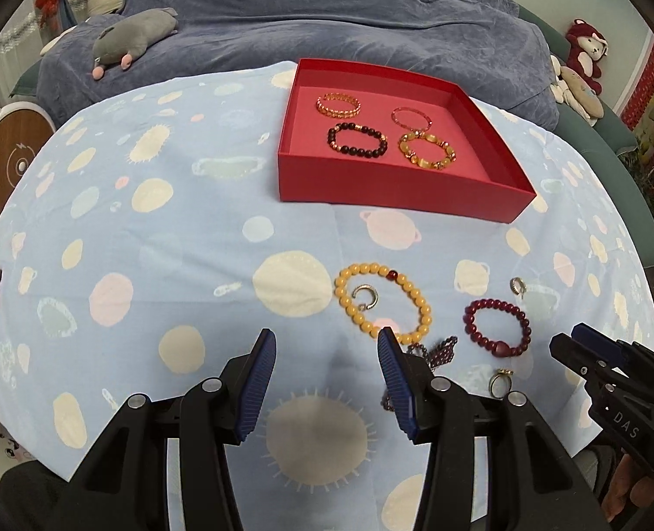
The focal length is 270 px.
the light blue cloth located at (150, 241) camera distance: 186 mm
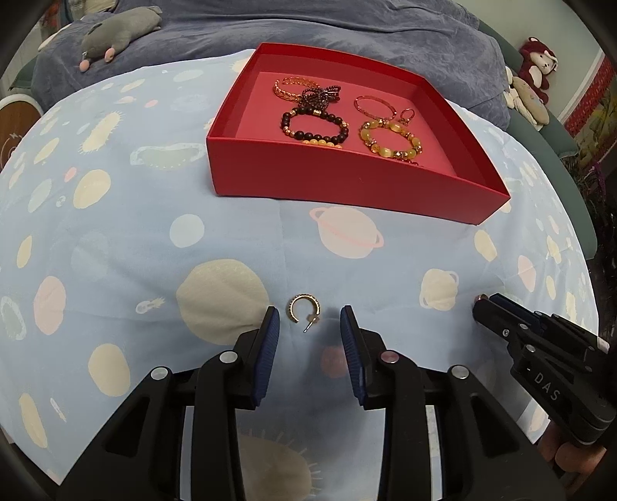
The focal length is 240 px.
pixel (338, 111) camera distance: 232 mm
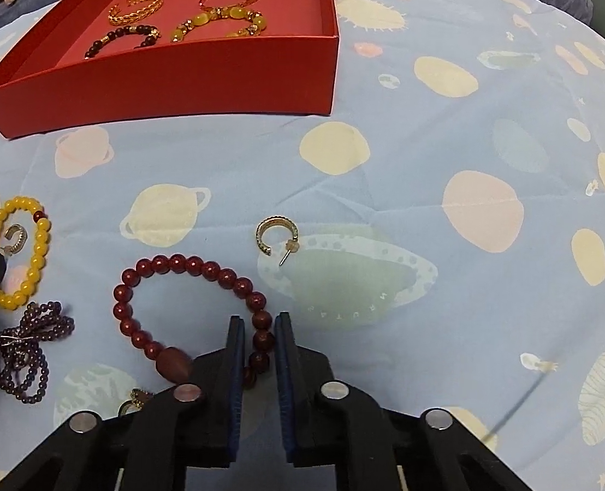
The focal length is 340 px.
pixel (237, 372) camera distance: 88 mm
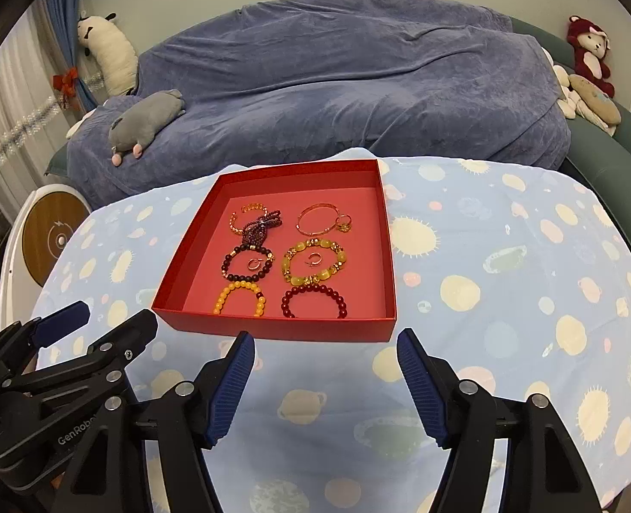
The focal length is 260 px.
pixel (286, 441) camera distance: 186 mm
